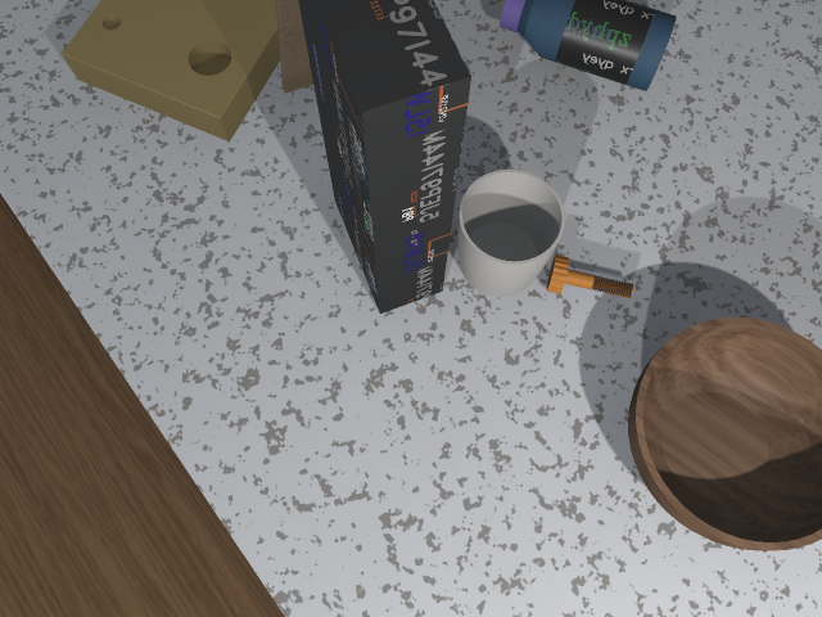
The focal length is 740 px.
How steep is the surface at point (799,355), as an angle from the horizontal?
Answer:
85°
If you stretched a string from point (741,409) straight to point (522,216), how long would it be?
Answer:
181 mm
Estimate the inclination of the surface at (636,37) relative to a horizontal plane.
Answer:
31°
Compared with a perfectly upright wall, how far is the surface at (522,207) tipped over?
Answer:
4°
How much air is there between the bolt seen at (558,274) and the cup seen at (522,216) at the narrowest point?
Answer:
5 mm
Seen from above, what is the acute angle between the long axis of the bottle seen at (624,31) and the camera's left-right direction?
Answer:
21°
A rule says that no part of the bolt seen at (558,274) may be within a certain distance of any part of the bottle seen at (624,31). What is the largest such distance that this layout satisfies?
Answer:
140 mm
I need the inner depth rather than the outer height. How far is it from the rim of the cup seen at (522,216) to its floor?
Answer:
59 mm
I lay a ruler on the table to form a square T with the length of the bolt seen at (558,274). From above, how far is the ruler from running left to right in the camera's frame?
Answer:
78°
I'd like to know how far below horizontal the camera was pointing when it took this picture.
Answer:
70°
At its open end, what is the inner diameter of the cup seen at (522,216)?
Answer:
58 mm
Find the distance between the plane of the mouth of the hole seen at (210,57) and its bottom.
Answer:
17 mm
